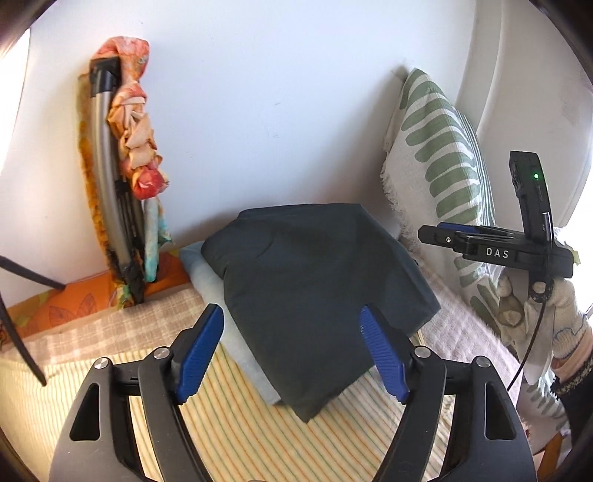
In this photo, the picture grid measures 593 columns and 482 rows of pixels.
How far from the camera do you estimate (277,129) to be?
33.1 cm

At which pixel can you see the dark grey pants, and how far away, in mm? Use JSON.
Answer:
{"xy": [315, 278], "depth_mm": 261}

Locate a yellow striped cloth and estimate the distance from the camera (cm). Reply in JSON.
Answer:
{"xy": [241, 425], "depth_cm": 17.3}

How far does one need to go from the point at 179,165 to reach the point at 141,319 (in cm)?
21.4

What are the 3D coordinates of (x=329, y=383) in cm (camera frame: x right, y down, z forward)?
(3.0, 12.0, 16.5)

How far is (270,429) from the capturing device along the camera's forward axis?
0.577 ft

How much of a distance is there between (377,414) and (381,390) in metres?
0.035

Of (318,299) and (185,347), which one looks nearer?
(185,347)

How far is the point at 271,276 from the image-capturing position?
0.256m

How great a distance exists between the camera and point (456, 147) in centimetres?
37.0

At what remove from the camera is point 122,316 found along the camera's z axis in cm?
22.5

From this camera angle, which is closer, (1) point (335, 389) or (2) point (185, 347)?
(2) point (185, 347)

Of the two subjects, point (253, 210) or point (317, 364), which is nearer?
point (317, 364)

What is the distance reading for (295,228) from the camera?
1.061ft

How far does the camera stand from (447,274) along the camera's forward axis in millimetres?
434

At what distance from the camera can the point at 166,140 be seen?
0.236 m

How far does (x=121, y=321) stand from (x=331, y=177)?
48.0cm

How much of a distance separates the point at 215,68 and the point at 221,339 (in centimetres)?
33.1

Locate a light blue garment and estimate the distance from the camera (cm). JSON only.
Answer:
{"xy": [208, 281], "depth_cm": 27.5}

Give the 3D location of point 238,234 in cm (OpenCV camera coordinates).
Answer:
(-7.8, -1.2, 31.0)
